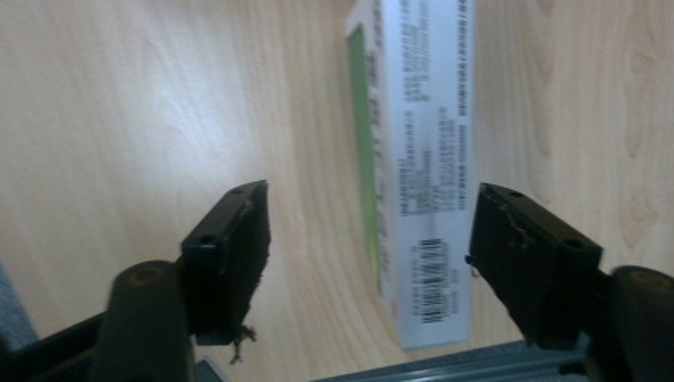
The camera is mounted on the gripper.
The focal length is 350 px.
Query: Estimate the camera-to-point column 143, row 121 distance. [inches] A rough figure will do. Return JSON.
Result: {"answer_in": 8}
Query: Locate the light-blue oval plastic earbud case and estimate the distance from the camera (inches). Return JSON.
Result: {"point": null, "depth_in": null}
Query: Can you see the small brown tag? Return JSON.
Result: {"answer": false}
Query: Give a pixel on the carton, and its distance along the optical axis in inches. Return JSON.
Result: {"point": [422, 159], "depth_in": 5}
